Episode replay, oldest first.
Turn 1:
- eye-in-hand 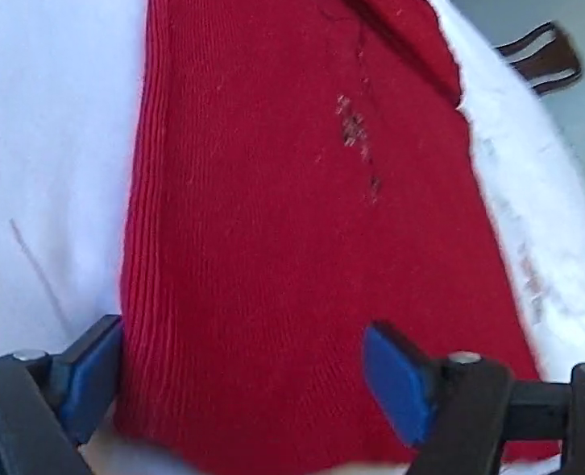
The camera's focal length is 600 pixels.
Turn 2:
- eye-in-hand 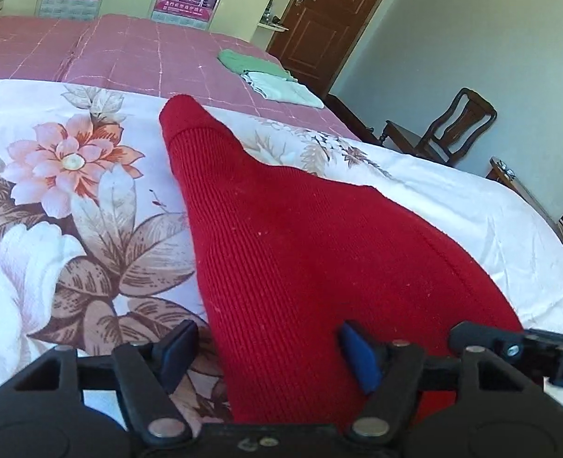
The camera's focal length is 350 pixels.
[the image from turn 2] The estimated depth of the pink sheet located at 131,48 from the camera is 102.5 cm.
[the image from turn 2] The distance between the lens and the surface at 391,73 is 271.2 cm.
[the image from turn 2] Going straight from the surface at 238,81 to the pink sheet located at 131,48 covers 41.8 cm.
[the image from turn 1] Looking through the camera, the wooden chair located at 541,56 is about 258.1 cm away.
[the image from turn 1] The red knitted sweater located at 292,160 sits 22.6 cm from the camera.
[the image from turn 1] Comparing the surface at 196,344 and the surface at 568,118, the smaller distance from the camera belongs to the surface at 196,344.
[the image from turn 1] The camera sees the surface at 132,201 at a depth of 16.5 cm.
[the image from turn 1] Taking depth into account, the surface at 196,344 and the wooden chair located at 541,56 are 285.4 cm apart.
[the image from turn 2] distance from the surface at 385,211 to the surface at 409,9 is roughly 312.4 cm
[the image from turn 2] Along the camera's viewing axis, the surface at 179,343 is 10.6 cm out.
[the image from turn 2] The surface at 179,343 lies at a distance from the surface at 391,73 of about 312.8 cm.
